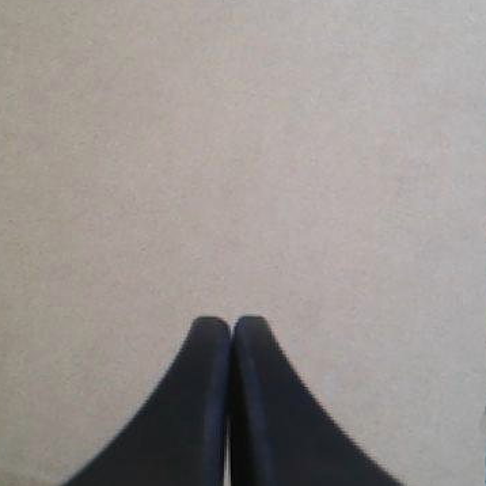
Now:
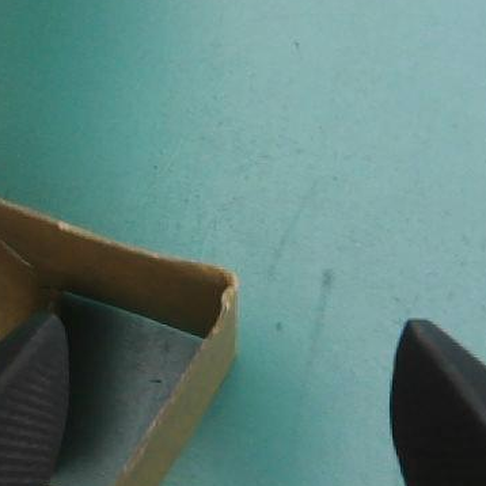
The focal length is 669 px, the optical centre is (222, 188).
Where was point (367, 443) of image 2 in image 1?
[456, 96]
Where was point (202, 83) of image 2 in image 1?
out of view
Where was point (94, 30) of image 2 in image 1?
out of view
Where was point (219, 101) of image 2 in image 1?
out of view
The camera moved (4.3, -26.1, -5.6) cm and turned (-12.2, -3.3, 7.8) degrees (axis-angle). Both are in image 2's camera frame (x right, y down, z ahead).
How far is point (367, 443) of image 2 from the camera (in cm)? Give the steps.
Same point in image 1: (456, 96)
Lens distortion: small
Corrected for the turn = (456, 96) rotated by (12.2, 3.3, -7.8) degrees = (490, -97)
Shift in y = -97 − 443 = -540 px
Pixels from centre = -97 − 188 = -285 px
Depth = (focal length × move down − pixels from centre × move ahead) / shift = (669 × (-26.1) − (-285) × (-5.6)) / (-540) = (-17460.9 − 1596) / (-540) = -19056.9 / (-540) = 35.3 cm
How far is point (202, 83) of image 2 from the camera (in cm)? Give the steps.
Same point in image 1: out of view, so can't triangulate
Depth ≈ 41.4 cm
